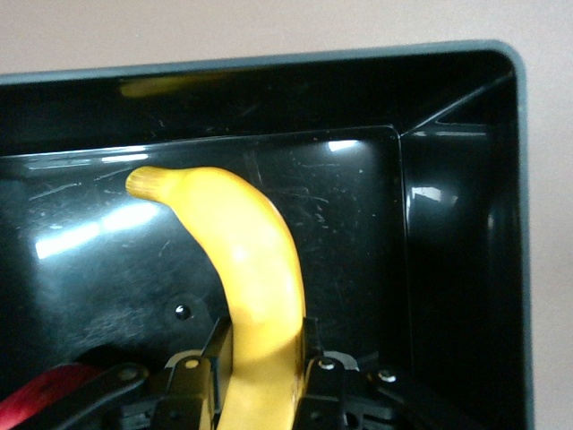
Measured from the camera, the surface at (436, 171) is 188 mm away.
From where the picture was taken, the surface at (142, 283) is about 221 mm away.
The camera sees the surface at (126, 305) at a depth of 222 mm.
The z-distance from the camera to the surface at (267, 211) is 153 mm.
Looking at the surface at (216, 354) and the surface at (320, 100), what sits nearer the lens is the surface at (216, 354).
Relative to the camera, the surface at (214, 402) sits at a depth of 123 mm.
